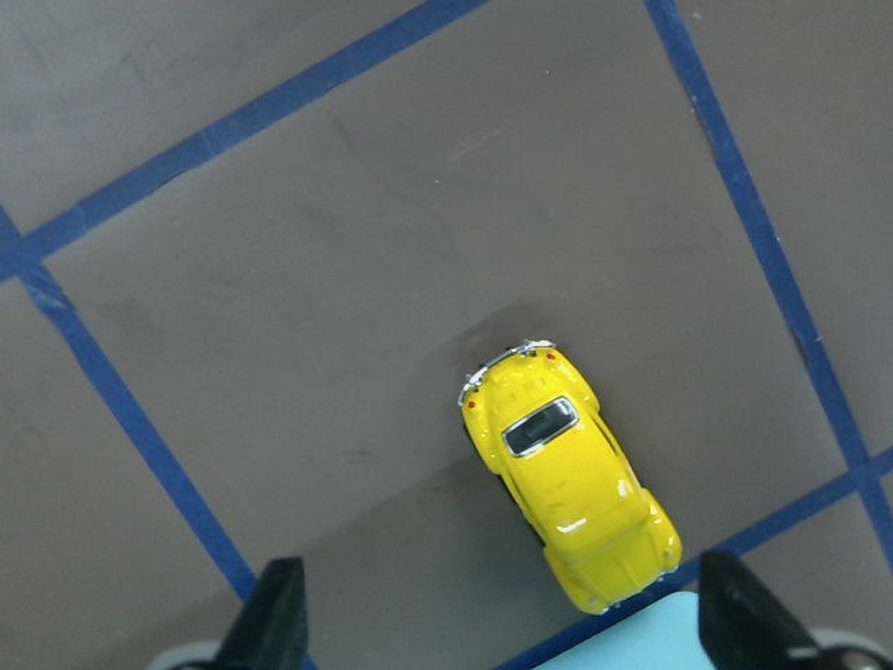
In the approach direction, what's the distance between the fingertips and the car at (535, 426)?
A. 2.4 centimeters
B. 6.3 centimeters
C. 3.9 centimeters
B
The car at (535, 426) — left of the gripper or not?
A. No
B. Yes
A
